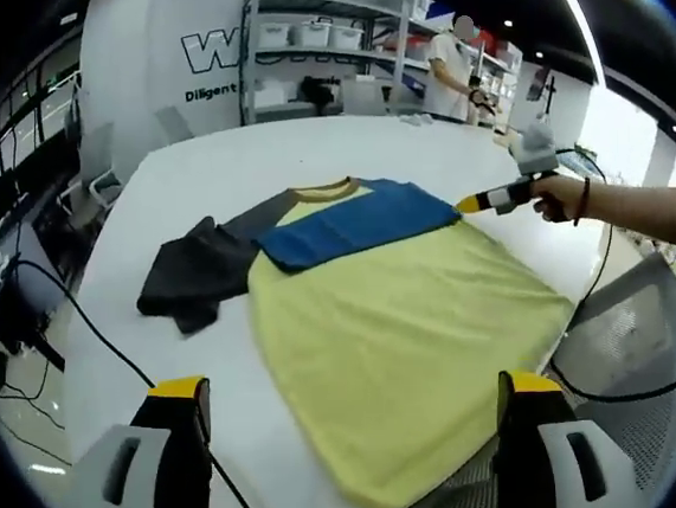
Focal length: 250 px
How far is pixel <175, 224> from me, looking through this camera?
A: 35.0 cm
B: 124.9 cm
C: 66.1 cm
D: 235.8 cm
A: 35.0 cm
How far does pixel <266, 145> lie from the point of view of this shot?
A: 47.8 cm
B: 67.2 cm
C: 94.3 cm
B: 67.2 cm
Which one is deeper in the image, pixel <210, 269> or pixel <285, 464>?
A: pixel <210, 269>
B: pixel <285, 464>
A: pixel <210, 269>
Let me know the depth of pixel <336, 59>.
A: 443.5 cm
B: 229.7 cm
B: 229.7 cm
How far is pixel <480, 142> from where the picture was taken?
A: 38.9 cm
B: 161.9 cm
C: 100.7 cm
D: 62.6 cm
C: 100.7 cm
